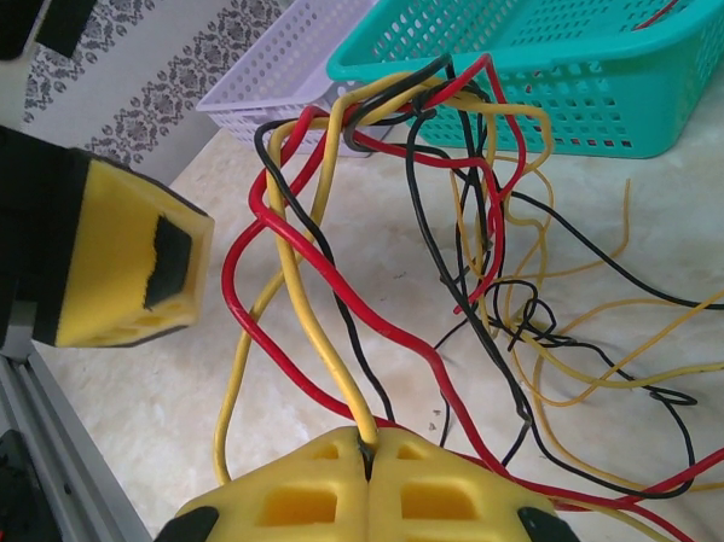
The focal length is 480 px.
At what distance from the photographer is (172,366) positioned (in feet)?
1.38

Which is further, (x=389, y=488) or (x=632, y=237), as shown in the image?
(x=632, y=237)

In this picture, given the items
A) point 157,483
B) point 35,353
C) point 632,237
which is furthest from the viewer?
point 35,353

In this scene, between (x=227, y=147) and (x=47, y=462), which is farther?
(x=227, y=147)

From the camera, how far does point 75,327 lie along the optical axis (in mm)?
137

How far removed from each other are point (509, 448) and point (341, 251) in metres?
0.21

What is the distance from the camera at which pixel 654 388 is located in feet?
0.70

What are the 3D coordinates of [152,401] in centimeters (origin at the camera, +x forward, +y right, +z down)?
(40.4, -17.9, 11.1)

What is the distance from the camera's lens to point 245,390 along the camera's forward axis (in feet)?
1.16

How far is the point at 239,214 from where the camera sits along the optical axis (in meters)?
0.53

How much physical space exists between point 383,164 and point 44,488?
1.367 feet

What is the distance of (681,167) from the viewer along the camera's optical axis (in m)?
0.28

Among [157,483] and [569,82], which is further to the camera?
[157,483]

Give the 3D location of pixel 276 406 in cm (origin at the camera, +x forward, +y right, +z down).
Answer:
(32.8, -5.9, 9.4)

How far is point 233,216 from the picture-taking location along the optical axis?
1.749ft

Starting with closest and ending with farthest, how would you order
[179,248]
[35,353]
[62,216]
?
[179,248], [62,216], [35,353]

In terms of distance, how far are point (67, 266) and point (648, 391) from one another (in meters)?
0.24

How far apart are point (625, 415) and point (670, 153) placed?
0.17 m

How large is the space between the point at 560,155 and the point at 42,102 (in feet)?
2.15

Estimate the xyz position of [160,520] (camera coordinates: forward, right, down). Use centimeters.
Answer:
(31.9, -13.7, 17.0)

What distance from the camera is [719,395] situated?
199 mm

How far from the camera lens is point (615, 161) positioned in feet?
0.99

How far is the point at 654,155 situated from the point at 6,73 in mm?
316
